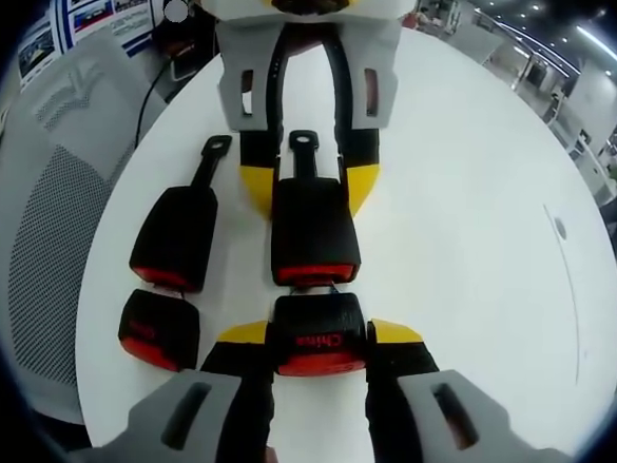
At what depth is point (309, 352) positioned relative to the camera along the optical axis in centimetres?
10.3

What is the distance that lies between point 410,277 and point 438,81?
421 mm

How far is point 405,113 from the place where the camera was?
25.5 cm

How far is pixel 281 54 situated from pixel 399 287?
16.3 cm

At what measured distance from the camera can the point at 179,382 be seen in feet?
0.169

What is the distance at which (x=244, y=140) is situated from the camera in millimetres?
115

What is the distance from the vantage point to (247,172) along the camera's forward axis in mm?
128

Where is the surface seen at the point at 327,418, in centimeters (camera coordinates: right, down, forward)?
(1.1, 11.3, 10.0)

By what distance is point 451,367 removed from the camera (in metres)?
0.114

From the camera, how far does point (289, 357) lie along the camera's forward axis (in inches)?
4.04

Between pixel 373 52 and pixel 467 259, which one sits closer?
pixel 373 52

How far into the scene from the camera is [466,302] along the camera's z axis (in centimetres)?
14.0

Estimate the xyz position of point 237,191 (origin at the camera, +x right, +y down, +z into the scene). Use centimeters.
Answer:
(-5.9, -3.4, 18.0)

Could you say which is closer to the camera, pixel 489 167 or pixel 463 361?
pixel 463 361

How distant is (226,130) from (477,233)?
0.941 feet

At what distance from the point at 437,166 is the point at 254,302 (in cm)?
22.8

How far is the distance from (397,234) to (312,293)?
0.082m

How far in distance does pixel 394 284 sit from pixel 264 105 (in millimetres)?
140

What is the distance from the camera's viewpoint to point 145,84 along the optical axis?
0.204 meters

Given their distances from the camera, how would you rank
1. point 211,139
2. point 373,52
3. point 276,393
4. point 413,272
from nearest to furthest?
point 373,52 < point 276,393 < point 413,272 < point 211,139

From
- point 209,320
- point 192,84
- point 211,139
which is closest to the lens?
point 209,320

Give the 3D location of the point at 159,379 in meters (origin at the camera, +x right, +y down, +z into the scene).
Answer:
(-0.101, 0.100, 0.101)

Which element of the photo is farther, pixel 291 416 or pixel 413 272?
pixel 413 272
